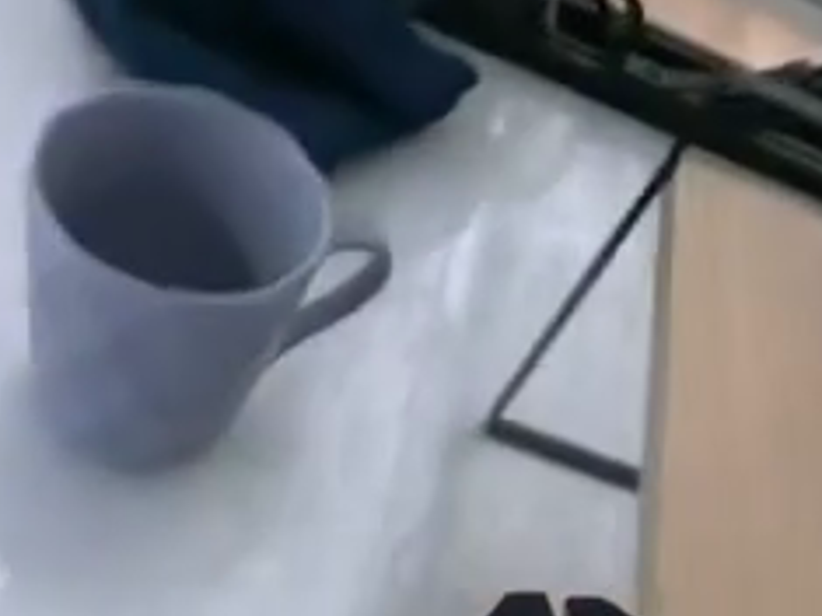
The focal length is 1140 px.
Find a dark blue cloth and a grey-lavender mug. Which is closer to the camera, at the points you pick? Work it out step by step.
Dark blue cloth: pixel (232, 12), depth ≈ 48.7 cm
Grey-lavender mug: pixel (180, 190), depth ≈ 38.2 cm
Comparison: 38.2 < 48.7
Answer: grey-lavender mug
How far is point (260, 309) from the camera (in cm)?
33.6
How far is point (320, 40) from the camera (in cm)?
49.2
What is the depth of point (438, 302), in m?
0.560
